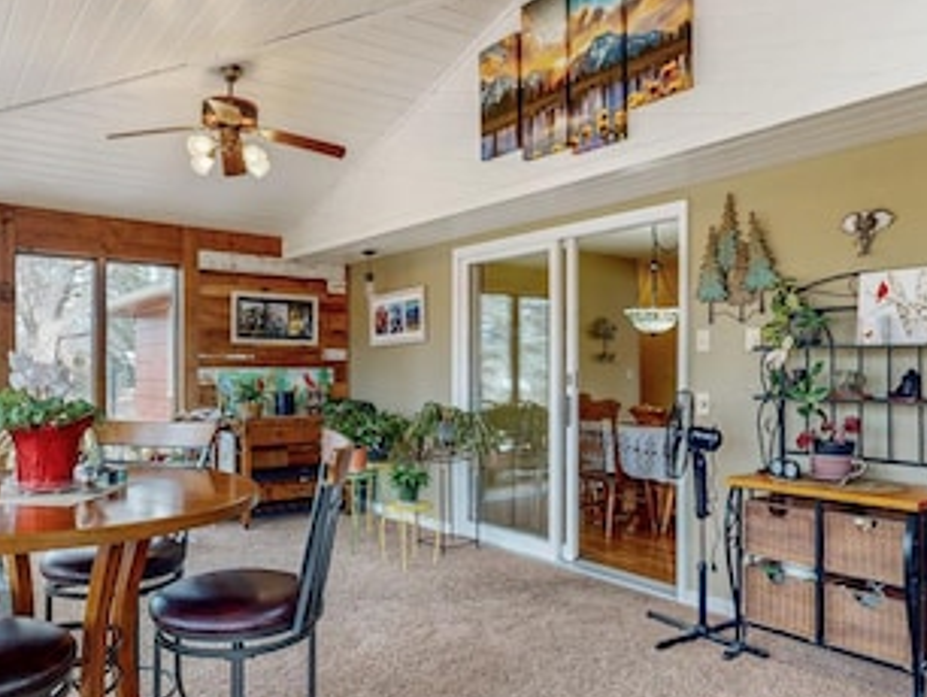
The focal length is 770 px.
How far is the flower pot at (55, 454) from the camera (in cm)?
224.2
